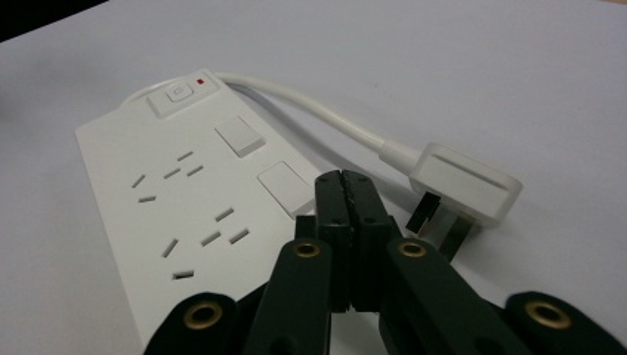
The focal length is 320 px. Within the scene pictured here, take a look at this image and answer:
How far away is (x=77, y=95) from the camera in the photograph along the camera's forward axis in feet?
0.825

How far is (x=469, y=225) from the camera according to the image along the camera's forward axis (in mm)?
121

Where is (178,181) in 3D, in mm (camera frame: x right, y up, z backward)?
(-59, -2, -140)

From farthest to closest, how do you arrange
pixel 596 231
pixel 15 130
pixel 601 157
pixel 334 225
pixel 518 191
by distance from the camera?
1. pixel 15 130
2. pixel 601 157
3. pixel 596 231
4. pixel 518 191
5. pixel 334 225

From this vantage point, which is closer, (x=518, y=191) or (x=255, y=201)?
(x=518, y=191)

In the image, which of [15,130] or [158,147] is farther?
[15,130]

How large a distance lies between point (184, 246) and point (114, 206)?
0.142 feet

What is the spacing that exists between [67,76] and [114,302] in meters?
0.237

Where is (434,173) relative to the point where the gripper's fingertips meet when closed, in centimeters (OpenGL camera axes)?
(3.5, 0.8, -0.3)

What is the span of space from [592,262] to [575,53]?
151 mm

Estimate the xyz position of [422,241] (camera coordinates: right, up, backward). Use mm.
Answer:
(25, -15, -73)

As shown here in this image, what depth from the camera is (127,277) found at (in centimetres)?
11.3

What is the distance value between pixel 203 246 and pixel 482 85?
7.13 inches

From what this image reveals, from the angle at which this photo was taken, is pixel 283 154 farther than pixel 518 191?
Yes

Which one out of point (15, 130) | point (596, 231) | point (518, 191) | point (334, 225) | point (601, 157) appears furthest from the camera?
point (15, 130)

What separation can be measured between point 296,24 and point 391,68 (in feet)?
0.362

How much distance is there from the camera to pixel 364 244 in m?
0.075

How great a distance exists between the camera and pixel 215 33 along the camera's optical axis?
29.1 cm

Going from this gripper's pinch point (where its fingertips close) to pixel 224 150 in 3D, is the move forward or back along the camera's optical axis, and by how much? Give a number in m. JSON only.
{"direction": "forward", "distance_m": 0.037}

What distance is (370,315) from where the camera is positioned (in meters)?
0.104

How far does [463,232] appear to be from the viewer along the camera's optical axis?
0.121m

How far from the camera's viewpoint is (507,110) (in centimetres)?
17.6

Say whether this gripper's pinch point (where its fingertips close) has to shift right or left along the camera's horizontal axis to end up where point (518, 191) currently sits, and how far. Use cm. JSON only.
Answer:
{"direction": "right", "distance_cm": 5.9}

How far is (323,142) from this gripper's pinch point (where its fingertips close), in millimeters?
72

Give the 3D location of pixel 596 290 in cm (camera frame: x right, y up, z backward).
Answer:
(10.0, -4.0, -11.2)

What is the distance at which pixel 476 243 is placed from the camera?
129 millimetres

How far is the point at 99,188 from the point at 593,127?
24.0 centimetres
